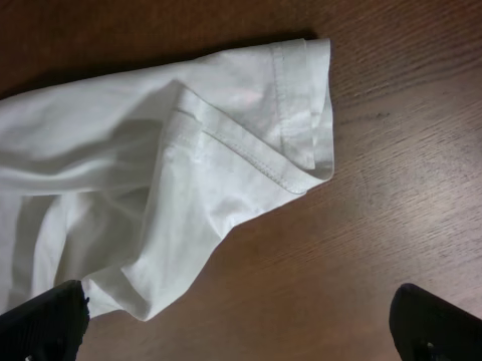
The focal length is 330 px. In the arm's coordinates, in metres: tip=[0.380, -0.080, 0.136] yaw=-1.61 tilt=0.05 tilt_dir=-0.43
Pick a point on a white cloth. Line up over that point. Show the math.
White cloth: at (93, 179)
Going straight down, the gripper lands at: (236, 151)
Offset right in the picture ≈ -0.104 m
Offset up in the picture ≈ -0.021 m
Picture right, in the arm's axes = (cos(yaw), sin(yaw)) = (cos(-1.61), sin(-1.61)) = (-0.039, -0.999)
Picture up, in the arm's axes = (-sin(yaw), cos(yaw)) = (0.999, -0.039)
Move = offset right × picture right + offset up × picture up = -0.104 × (-0.039, -0.999) + (-0.021) × (0.999, -0.039) = (-0.017, 0.105) m
Target = tip + move = (0.380, -0.080) + (-0.017, 0.105) = (0.363, 0.025) m
Distance to move = √((-0.017)² + 0.105²) = 0.106 m
Lined up to begin with (within 0.02 m)? 0.106 ≥ 0.02, so no
